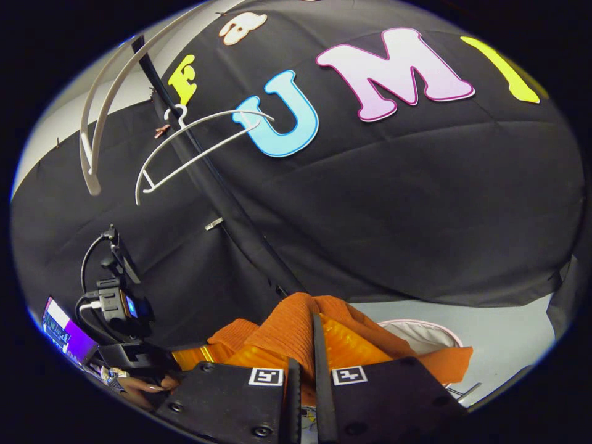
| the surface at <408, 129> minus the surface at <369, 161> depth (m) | -0.120 |
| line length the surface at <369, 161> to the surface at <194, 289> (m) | 1.073 |
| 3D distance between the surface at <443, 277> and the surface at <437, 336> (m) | 0.472 |
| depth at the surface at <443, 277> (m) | 0.600 |
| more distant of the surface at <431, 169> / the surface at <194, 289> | surface at <194, 289> |
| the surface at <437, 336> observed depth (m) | 0.247 |
